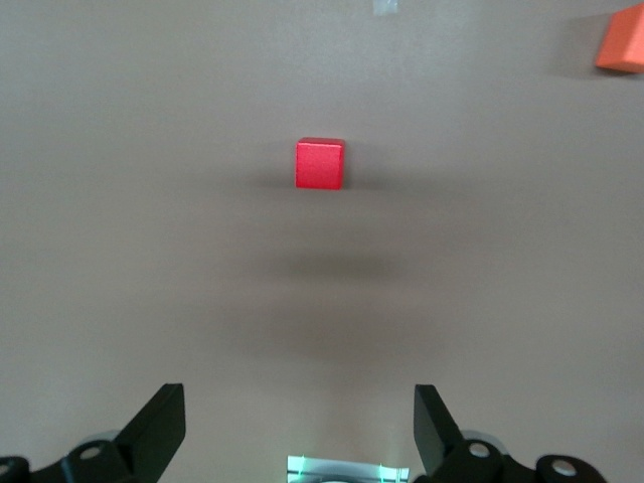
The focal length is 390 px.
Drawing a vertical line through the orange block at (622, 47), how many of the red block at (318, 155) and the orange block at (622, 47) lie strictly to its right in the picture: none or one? none
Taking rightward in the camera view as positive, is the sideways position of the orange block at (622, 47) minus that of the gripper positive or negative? positive
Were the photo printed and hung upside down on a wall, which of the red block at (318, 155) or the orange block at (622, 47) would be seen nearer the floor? the orange block
